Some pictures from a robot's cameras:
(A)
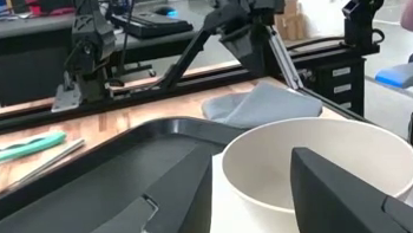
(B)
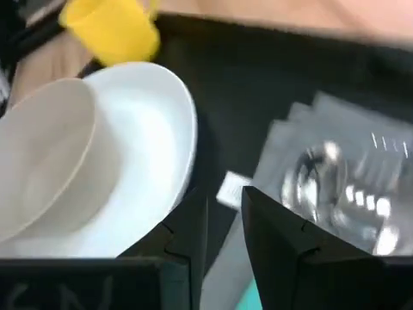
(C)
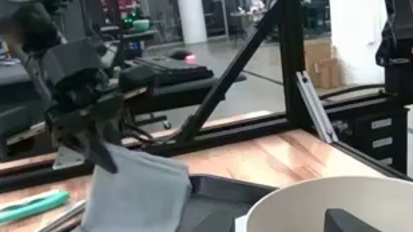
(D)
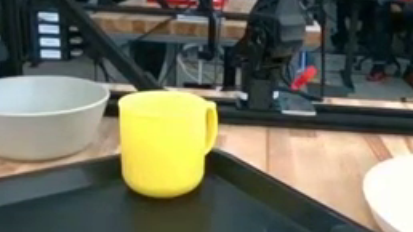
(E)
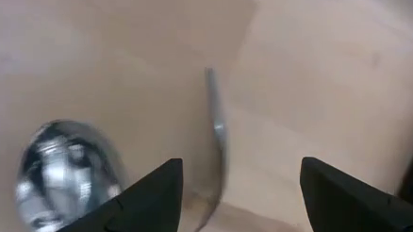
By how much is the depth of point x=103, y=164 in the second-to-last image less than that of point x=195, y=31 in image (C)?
164.2 inches.

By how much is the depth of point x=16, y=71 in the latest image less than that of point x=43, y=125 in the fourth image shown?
18.3 inches.

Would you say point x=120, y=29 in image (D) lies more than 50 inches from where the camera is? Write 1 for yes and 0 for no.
1

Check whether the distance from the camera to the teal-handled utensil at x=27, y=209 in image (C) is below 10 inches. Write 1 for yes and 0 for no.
0

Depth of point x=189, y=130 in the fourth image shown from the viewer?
19.7 inches.

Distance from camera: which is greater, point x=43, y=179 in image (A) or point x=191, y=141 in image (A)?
Point x=191, y=141 in image (A).

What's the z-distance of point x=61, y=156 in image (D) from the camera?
24.4 inches.

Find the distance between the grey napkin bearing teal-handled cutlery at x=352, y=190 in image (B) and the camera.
8.1 inches.

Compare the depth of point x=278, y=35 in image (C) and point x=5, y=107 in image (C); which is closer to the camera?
Point x=278, y=35 in image (C).

